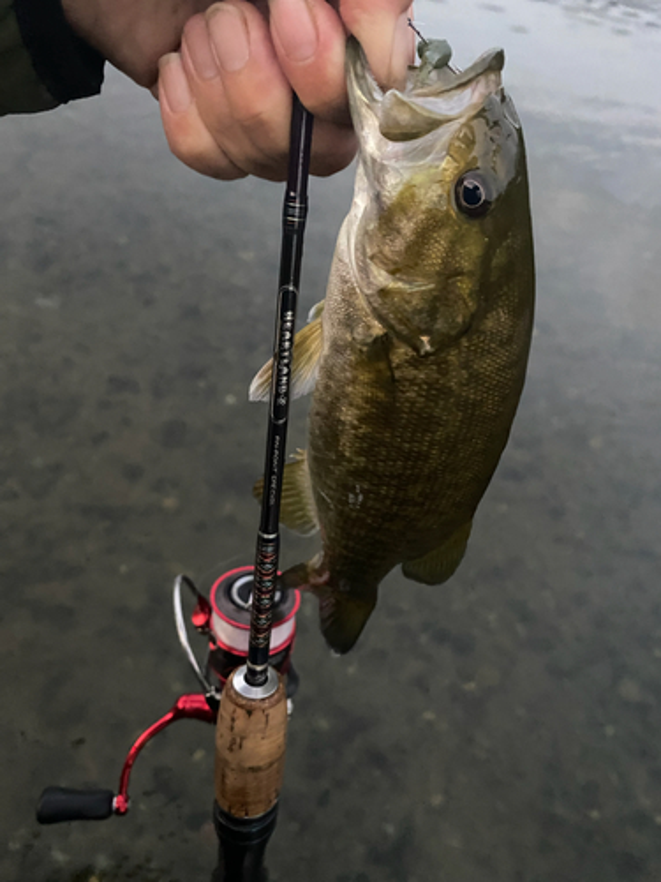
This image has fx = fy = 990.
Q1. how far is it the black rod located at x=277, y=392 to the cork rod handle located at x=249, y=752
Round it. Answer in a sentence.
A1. I get 8 inches.

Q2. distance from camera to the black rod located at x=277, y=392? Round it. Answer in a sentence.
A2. That's 19 inches.

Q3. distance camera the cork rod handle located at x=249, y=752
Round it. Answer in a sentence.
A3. It's roughly 21 inches from the lens.

